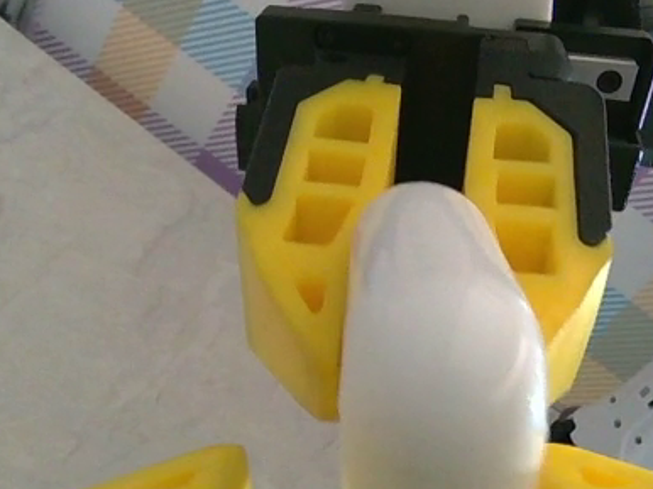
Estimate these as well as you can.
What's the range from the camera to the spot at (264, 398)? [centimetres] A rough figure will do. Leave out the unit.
56
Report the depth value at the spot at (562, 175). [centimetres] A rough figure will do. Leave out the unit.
12
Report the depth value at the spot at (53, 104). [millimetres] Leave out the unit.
723
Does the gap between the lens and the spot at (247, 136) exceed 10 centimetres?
Yes.
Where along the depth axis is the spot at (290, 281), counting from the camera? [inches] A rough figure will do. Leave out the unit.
4
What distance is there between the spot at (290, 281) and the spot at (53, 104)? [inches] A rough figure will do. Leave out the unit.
28
